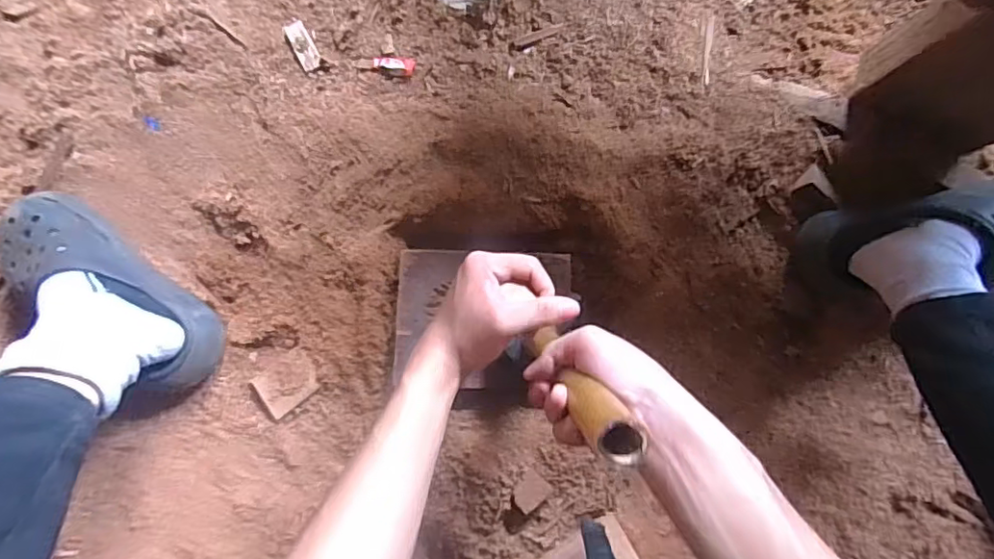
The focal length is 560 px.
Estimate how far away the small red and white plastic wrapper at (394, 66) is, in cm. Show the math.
Edge pixels: (373, 65), (415, 68)
True span ≈ 4.8 cm
Span in pixels = √((415 - 373)² + (68 - 65)²) = 42 px
Distance from the camera = focal length · true span / span in pixels = 560 · 4.8 / 42 = 64.0 cm
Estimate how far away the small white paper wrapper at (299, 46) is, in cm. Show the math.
Edge pixels: (291, 23), (315, 71)
True span ≈ 6.2 cm
Span in pixels = √((315 - 291)² + (71 - 23)²) = 54 px
Distance from the camera = focal length · true span / span in pixels = 560 · 6.2 / 54 = 64.3 cm
